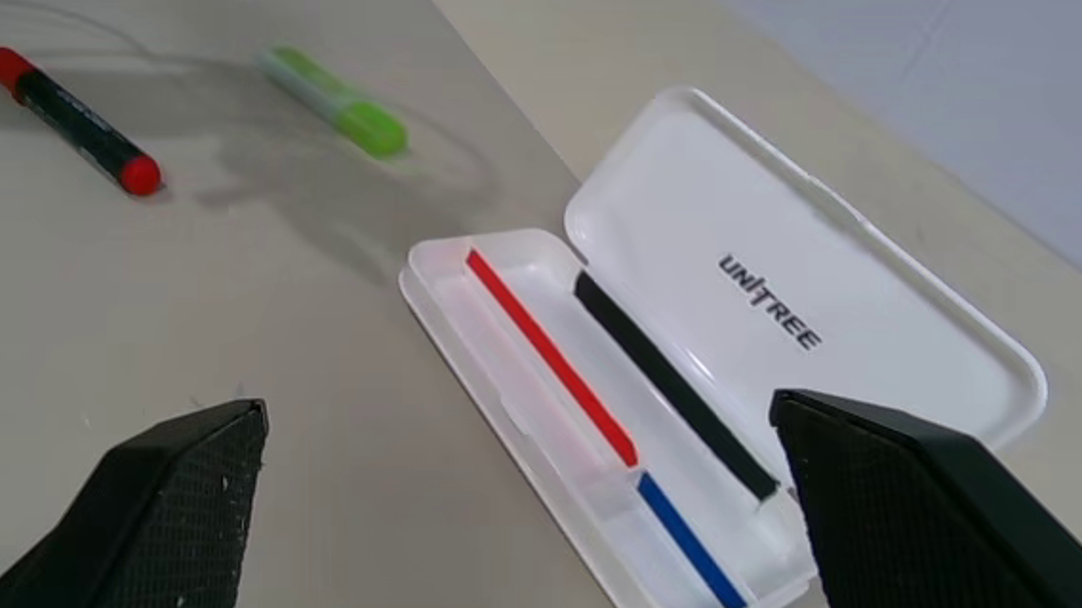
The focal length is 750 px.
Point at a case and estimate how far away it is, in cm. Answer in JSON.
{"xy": [736, 277], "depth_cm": 31.6}
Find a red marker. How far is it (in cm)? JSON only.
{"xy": [122, 162], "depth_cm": 32.5}
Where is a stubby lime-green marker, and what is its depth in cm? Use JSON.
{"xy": [347, 107], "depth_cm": 42.6}
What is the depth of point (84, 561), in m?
0.061
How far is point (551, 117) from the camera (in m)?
0.517
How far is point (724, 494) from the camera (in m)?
0.307
